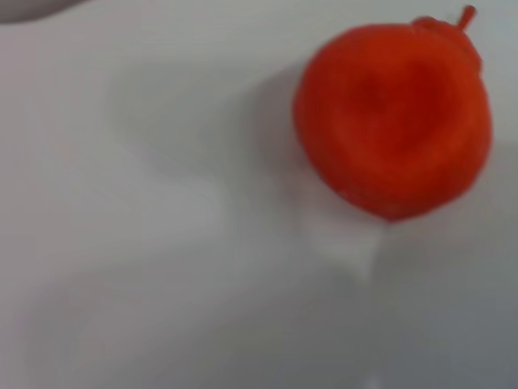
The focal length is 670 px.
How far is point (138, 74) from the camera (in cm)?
30.9
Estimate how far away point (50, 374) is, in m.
0.262
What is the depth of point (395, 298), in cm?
28.6
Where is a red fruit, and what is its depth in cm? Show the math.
Location: (392, 116)
Opposite edges: (377, 25), (412, 216)
Size in the image = sqrt((412 - 377)**2 + (216 - 25)**2) = 194 px
Real size ~ 7.9 cm
Depth = focal length * real size / size in the image = 670 * 7.9 / 194 = 27.3 cm
